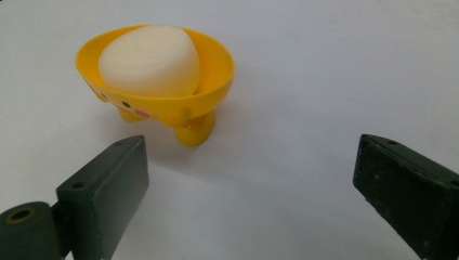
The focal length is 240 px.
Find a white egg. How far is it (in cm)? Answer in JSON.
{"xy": [148, 60], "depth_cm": 14.9}
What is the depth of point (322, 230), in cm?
13.3
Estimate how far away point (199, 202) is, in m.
0.15
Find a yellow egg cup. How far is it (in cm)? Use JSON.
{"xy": [167, 109], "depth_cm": 13.8}
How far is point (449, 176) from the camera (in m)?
0.06
